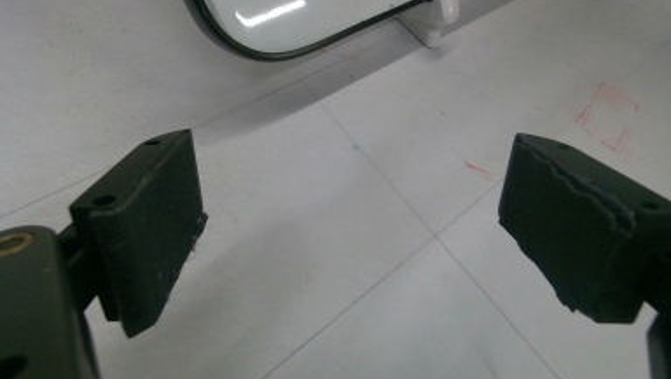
Between the spot at (385,296) and the spot at (567,93), the more distant from the lens is the spot at (567,93).
The range from the camera to the spot at (537,28) is 9.1 in.
In camera coordinates, the spot at (147,35) has a depth of 6.7 in.
The range from the camera to the spot at (577,74) is 8.7 in.
The camera is separated from the spot at (359,6) by 6.2 in.
The spot at (577,74) and the spot at (147,35) are 9.1 in apart.
